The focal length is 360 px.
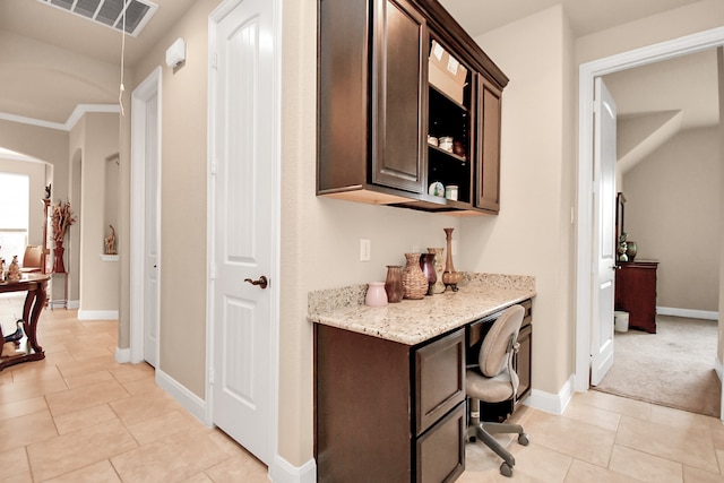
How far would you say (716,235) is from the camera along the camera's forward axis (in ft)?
18.6

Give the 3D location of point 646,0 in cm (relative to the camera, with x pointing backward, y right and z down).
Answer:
(-247, 193, -164)

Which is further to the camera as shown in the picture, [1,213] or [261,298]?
[1,213]

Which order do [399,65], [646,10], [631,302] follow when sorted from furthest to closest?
[631,302] → [646,10] → [399,65]

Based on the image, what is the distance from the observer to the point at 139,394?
2783mm

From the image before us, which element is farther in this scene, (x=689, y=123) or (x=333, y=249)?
(x=689, y=123)

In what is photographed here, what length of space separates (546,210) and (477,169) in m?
0.62

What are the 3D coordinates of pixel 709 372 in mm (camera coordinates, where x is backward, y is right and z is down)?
(-3342, 3191, 1204)

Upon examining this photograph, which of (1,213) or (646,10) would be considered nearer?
(646,10)

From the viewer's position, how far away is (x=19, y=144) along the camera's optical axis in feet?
18.5

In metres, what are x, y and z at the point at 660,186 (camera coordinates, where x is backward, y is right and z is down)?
(-6.00, 4.91, -0.91)

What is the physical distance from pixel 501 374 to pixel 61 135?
24.5 feet

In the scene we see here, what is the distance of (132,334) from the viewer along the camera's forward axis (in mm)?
3430

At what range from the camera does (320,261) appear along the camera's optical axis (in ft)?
5.79

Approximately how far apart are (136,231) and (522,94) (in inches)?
139

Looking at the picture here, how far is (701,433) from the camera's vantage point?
7.47 feet

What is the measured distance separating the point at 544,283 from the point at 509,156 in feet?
3.28

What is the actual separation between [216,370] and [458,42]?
2522mm

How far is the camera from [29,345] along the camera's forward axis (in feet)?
12.0

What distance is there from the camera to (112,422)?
2.35m

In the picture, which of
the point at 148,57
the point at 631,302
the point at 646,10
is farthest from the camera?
the point at 631,302

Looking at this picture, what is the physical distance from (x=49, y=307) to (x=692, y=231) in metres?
10.6

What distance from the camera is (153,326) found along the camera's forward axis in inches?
131
